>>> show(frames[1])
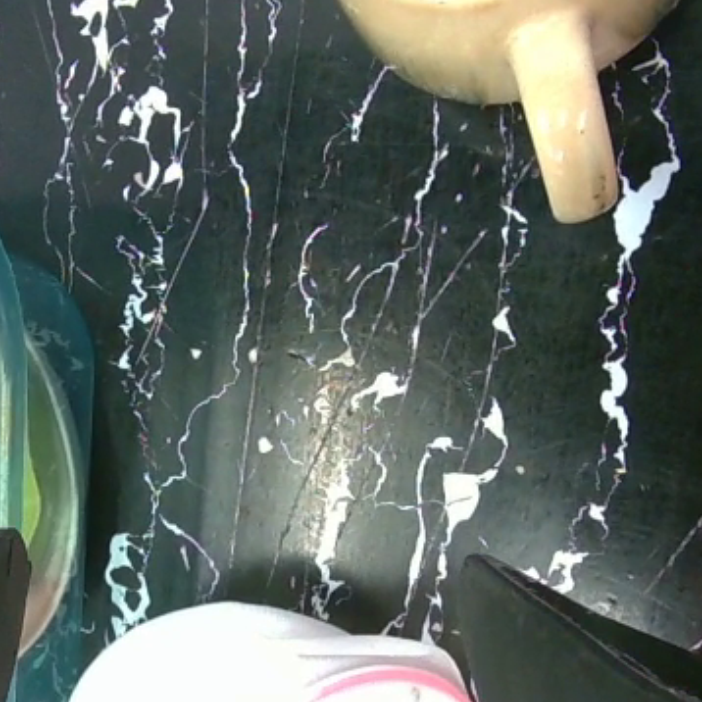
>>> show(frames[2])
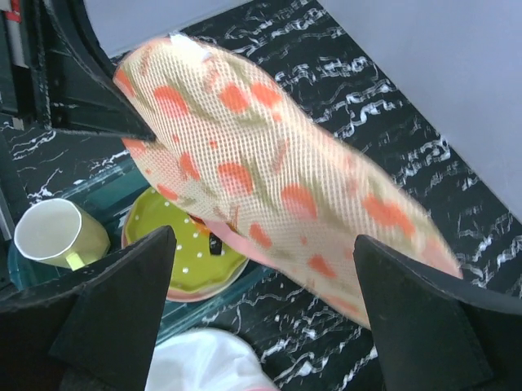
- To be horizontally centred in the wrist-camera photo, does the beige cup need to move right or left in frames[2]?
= right
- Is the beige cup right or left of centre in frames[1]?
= right
